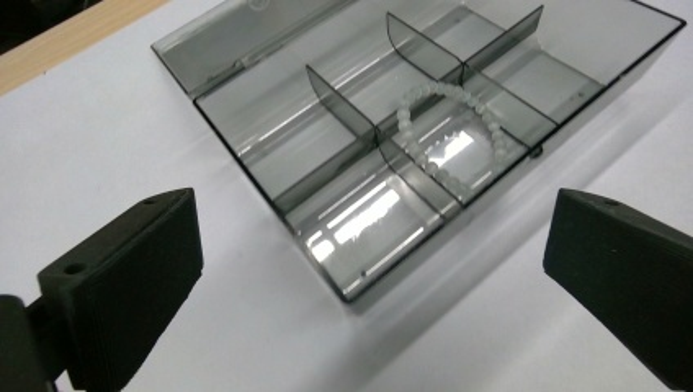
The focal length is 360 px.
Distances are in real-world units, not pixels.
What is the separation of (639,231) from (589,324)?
0.10 meters

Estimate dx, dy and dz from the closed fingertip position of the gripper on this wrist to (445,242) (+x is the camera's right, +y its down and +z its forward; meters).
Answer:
(0.032, 0.012, 0.037)

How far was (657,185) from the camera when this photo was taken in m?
0.16

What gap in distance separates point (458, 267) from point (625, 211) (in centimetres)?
8.9

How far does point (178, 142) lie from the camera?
8.49 inches

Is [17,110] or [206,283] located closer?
[206,283]

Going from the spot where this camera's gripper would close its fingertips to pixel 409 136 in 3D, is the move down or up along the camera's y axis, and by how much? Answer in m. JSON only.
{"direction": "up", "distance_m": 0.039}

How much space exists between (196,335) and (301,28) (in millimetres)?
159

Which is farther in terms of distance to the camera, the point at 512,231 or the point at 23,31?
the point at 23,31

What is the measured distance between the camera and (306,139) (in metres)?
0.20

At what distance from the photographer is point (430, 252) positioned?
14.0cm

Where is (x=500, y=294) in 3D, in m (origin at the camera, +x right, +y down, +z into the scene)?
(0.066, 0.042, 0.152)

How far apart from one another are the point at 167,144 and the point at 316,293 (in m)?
0.13

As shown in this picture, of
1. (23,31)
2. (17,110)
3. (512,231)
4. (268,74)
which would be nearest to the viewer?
(512,231)

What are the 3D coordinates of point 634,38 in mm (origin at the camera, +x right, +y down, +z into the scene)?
(134, -74, 164)

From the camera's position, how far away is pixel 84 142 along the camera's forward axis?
22.6 centimetres

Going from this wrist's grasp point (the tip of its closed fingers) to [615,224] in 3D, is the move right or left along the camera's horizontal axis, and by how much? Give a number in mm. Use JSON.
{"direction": "right", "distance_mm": 46}

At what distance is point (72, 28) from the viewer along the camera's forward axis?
32.3 cm

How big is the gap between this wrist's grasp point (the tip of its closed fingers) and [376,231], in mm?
59

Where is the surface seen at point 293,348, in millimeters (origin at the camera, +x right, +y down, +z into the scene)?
(-23, 66, 153)

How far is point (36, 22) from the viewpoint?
1.15m

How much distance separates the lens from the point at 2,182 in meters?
0.22

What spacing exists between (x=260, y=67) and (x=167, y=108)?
0.09 meters

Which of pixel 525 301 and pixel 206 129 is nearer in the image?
pixel 525 301

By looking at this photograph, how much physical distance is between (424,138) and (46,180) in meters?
0.23

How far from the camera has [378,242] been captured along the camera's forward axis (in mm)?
169

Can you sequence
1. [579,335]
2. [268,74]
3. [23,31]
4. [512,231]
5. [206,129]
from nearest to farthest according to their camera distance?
1. [579,335]
2. [512,231]
3. [268,74]
4. [206,129]
5. [23,31]
